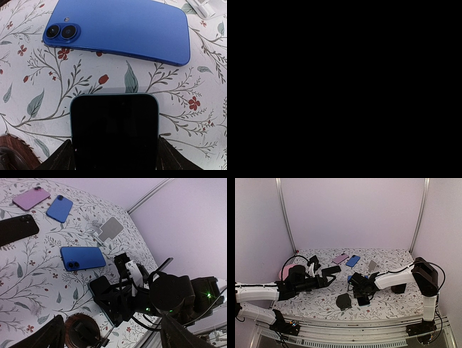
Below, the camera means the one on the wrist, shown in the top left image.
The range from the camera to the teal-edged phone at x=114, y=127 is 8.8 centimeters.
Straight-line distance, the blue phone at x=120, y=28 to the teal-edged phone at x=114, y=127: 8.4 centimeters.
The z-distance from the camera to the surface at x=160, y=86 is 10.1 centimeters.
Relative to the camera, the surface at x=143, y=13 sits at a depth of 10.3 centimeters.
Relative to the camera, the blue phone at x=120, y=28 sits at a depth of 10.1 centimeters.
The estimated depth of the surface at x=38, y=156 from the camera is 9.3 centimeters.
